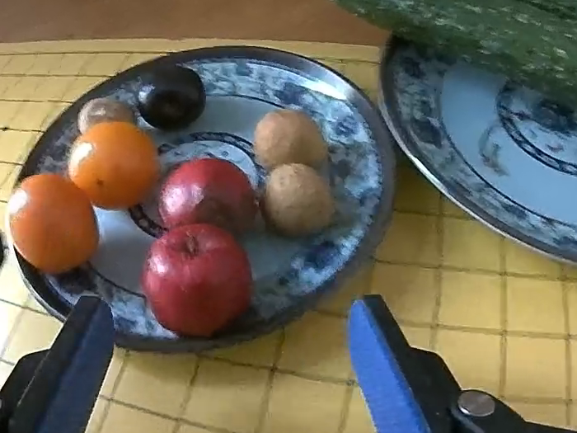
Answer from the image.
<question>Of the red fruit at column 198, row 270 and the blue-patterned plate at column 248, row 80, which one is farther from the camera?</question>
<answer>blue-patterned plate</answer>
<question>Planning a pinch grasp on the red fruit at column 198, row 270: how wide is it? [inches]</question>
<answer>1.2</answer>
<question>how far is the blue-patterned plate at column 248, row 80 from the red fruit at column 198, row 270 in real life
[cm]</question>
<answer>11.9</answer>
